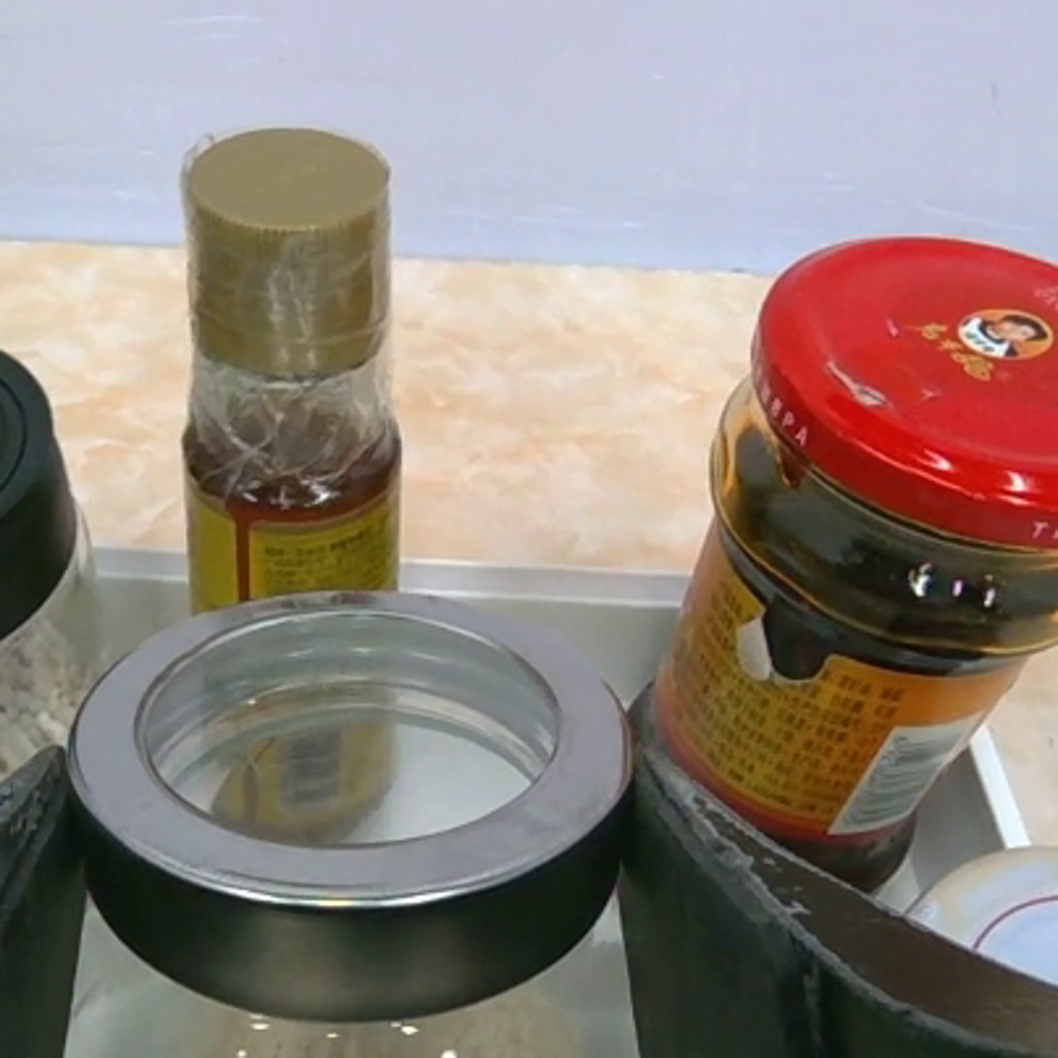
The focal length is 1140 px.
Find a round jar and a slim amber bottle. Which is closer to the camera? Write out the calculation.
Round jar: pixel (964, 442), depth ≈ 15.1 cm
Slim amber bottle: pixel (292, 447), depth ≈ 17.6 cm
Comparison: 15.1 < 17.6
Closer to the camera: round jar
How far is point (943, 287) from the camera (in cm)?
17.5
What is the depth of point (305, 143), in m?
0.163
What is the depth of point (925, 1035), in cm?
6.3
